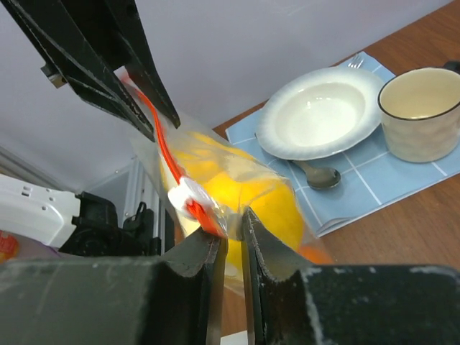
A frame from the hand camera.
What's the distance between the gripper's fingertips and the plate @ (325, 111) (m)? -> about 0.385 m
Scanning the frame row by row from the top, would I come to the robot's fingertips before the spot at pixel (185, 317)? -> yes
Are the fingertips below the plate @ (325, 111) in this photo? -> yes
